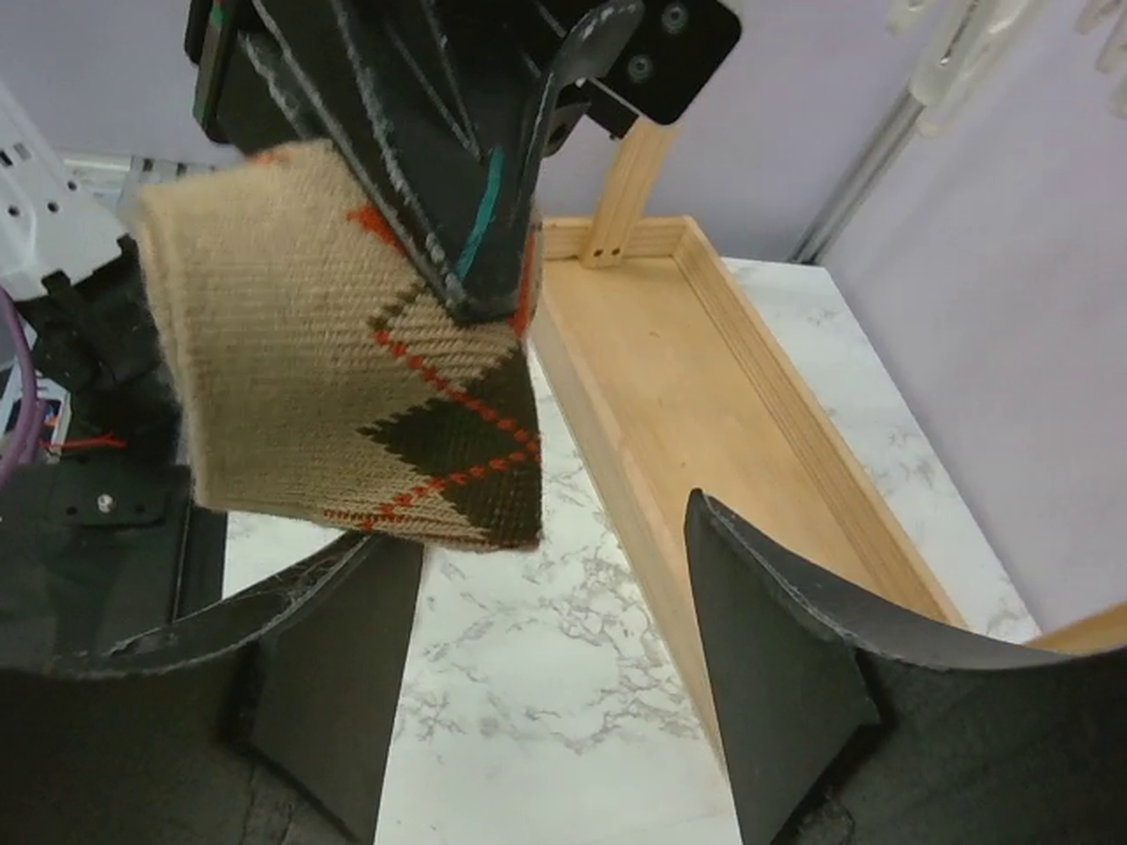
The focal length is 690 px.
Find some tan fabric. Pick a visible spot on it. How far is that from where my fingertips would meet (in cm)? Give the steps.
Where the fingertips would meet: pixel (551, 520), depth ≈ 14.9 cm
Tan fabric: pixel (346, 409), depth ≈ 10.3 cm
Forward = object depth − fingertip depth = 10.3 − 14.9 = -4.6 cm
Right of the fingertips ≈ -3.0 cm
Down from the fingertips ≈ -2.3 cm
Distance = √(forward² + right² + down²) = √((-4.6)² + (-3.0)² + (-2.3)²) = 6.0 cm
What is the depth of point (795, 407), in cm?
67.5
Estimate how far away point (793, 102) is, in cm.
76.7
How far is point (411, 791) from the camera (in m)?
0.42
